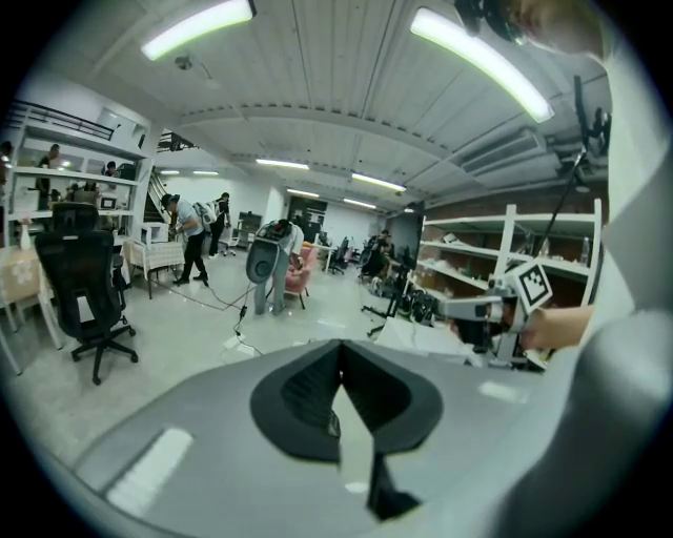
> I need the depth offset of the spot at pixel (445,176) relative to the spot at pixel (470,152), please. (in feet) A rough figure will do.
3ft
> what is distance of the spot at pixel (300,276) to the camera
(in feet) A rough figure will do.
7ft
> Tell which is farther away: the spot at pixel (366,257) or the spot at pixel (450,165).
the spot at pixel (366,257)
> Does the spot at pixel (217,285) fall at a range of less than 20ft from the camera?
yep
